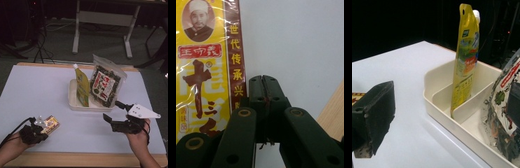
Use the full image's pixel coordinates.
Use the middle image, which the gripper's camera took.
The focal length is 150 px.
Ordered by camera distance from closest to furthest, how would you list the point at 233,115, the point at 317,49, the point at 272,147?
the point at 233,115 → the point at 272,147 → the point at 317,49

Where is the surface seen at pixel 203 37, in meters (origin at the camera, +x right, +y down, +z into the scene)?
(-0.041, -0.033, 0.105)

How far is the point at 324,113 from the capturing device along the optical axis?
13.6 centimetres

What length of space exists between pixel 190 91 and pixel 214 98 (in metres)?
0.016

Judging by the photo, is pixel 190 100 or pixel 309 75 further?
pixel 309 75

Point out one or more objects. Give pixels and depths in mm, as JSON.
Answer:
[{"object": "flat spice packet", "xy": [198, 80], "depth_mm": 101}]

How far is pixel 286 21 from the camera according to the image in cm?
14.0

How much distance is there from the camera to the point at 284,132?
7.3 cm

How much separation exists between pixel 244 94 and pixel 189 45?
0.052 meters

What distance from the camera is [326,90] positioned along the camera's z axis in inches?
5.36

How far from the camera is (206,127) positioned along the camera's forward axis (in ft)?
0.304

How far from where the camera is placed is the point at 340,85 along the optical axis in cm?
14.5

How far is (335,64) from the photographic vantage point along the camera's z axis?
0.465 ft

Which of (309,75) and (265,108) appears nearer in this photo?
(265,108)

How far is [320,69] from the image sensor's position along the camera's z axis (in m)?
0.138

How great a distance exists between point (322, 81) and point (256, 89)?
74mm

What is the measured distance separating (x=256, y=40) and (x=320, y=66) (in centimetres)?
6.1

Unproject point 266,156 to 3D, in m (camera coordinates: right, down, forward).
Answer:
(0.004, 0.056, 0.118)
